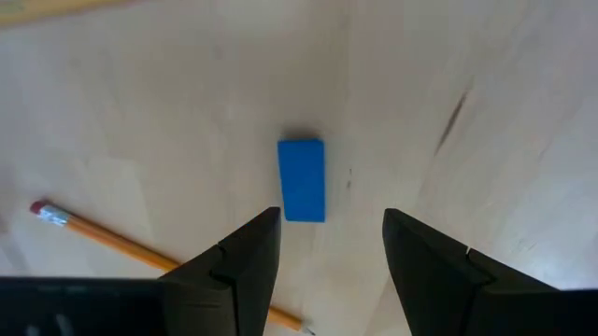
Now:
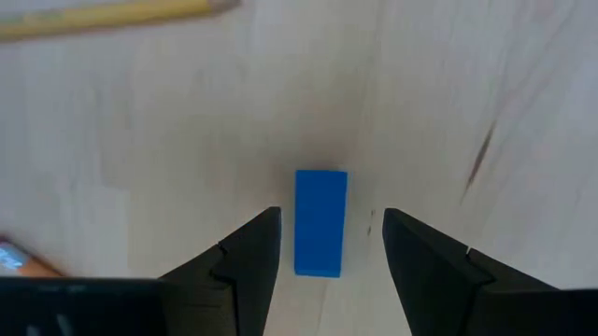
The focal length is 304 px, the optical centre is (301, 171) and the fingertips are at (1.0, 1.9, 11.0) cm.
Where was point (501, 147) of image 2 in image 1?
[475, 107]
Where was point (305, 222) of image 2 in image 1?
[288, 185]
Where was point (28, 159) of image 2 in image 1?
[40, 140]
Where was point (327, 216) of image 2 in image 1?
[307, 179]
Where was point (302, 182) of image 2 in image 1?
[284, 152]
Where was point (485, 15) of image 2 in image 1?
out of view
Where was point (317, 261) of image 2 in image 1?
[304, 211]
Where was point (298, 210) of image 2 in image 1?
[283, 174]
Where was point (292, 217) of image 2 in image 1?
[279, 180]
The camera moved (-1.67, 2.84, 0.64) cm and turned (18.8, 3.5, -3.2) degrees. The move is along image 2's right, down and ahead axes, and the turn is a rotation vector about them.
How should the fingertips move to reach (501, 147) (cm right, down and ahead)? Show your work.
Match in image 1: (475, 107)
Lens distortion: small
With the camera's turn undone = (475, 107) rotated by (-18.8, -3.5, 3.2) degrees = (450, 217)
Parallax in y = 217 − 147 = 70 px
Pixels from centre = 217 − 171 = 46 px
Depth = (focal length × move down − pixels from centre × move ahead) / parallax = (304 × 2.84 − 46 × 0.64) / 70 = (863.36 − 29.44) / 70 = 833.92 / 70 = 11.9 cm
Right of the camera = (x − centre x) × depth / focal length = (501 − 301) × 11.9 / 304 = 7.8 cm
Down from the camera = (y − centre y) × depth / focal length = (147 − 171) × 11.9 / 304 = -0.9 cm
Offset = (right, down, depth) − fingertips = (7.8, -0.9, 11.9) − (1.0, 1.9, 11.0) = (6.8, -2.8, 0.9) cm
Between the fingers? no
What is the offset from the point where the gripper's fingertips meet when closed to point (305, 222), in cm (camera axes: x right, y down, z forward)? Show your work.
Match in image 1: (288, 185)
Lens distortion: small
With the camera's turn undone = (288, 185) rotated by (-18.8, -3.5, 3.2) degrees = (264, 289)
Parallax in y = 289 − 222 = 67 px
Pixels from centre = 289 − 171 = 118 px
Depth = (focal length × move down − pixels from centre × move ahead) / parallax = (304 × 2.84 − 118 × 0.64) / 67 = (863.36 − 75.52) / 67 = 787.84 / 67 = 11.8 cm
Right of the camera = (x − centre x) × depth / focal length = (305 − 301) × 11.8 / 304 = 0.2 cm
Down from the camera = (y − centre y) × depth / focal length = (222 − 171) × 11.8 / 304 = 2.0 cm
Offset = (right, down, depth) − fingertips = (0.2, 2.0, 11.8) − (1.0, 1.9, 11.0) = (-0.8, 0.1, 0.8) cm
Between the fingers? maybe
